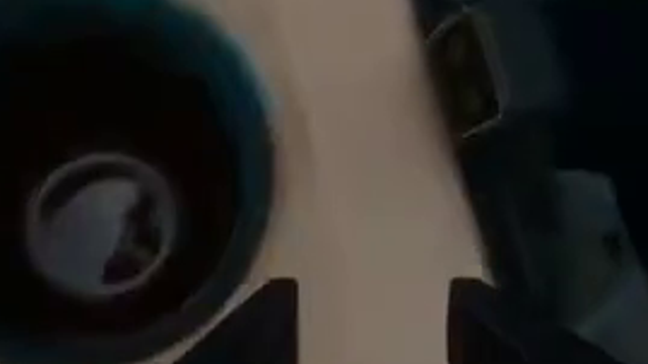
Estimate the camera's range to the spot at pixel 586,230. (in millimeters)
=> 318mm
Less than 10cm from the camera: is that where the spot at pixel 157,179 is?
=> no
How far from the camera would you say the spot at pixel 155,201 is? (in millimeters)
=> 273mm
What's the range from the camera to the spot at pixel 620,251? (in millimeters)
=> 320mm
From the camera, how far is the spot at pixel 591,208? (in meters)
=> 0.32m
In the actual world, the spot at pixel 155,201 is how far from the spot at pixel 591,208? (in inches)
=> 7in
